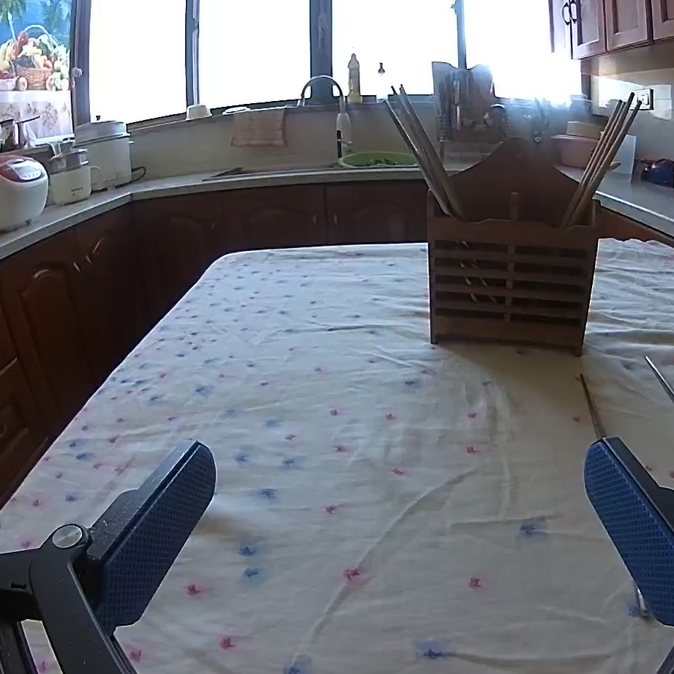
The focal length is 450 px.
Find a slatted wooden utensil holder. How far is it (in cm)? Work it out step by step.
Pixel: (508, 276)
Opposite edges: (427, 237), (596, 250)
Apparent span = √((596 − 427)² + (250 − 237)²) = 169 px
Actual span ≈ 14.3 cm
Depth = focal length × actual span / apparent span = 450 × 14.3 / 169 = 38.1 cm
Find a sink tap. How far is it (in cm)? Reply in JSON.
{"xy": [342, 117], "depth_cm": 169.7}
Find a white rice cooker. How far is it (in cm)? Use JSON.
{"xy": [106, 140], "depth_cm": 149.5}
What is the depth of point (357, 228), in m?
1.461
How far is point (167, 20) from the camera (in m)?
1.713
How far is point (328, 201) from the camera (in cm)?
142.1
